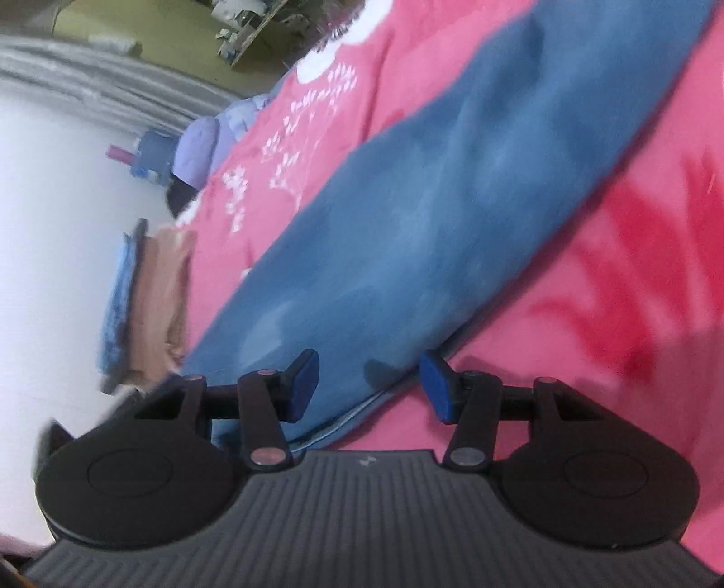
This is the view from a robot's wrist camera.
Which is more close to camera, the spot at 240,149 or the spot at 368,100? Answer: The spot at 368,100
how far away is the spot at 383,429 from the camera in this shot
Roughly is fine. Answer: 204 millimetres
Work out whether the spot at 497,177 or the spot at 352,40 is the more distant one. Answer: The spot at 352,40
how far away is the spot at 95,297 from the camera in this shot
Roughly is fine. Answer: 1139 millimetres
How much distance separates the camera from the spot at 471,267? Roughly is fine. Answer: 164 millimetres
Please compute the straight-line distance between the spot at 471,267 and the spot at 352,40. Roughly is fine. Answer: 382 millimetres
